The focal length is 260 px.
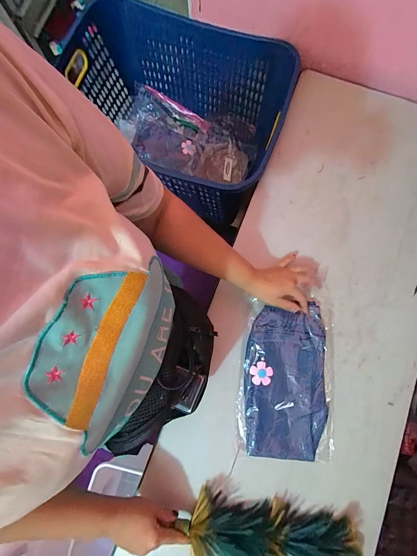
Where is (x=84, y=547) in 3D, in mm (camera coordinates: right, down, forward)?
(-477, 1064, 956)

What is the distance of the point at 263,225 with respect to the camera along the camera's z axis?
594mm

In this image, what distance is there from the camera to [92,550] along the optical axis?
3.097 ft

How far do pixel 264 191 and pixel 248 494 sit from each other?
0.626 m

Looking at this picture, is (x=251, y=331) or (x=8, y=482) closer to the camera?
(x=8, y=482)

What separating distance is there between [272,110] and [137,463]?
1.218 metres

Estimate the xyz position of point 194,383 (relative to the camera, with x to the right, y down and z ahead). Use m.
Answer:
(-0.016, 0.145, 0.340)

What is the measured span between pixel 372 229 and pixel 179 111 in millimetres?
733

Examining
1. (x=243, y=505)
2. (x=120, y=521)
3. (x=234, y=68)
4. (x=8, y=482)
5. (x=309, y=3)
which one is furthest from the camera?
(x=234, y=68)

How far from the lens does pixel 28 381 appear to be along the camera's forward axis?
18.5 centimetres

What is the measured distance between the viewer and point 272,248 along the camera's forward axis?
22.79 inches

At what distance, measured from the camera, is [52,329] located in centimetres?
19.0

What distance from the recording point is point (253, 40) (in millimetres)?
689

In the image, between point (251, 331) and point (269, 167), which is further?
point (269, 167)

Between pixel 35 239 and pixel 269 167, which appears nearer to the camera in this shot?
pixel 35 239

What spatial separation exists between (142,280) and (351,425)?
0.514m

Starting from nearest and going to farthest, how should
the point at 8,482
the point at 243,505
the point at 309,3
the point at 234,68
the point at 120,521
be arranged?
the point at 8,482 < the point at 120,521 < the point at 243,505 < the point at 309,3 < the point at 234,68

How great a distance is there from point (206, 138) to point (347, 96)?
0.430 metres

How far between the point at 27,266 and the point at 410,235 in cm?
69.7

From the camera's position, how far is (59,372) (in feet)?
0.655

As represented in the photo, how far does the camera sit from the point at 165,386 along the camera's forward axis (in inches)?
12.44

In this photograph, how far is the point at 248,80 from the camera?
2.552 feet

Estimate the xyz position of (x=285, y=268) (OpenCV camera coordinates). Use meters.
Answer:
(0.159, -0.014, 0.519)
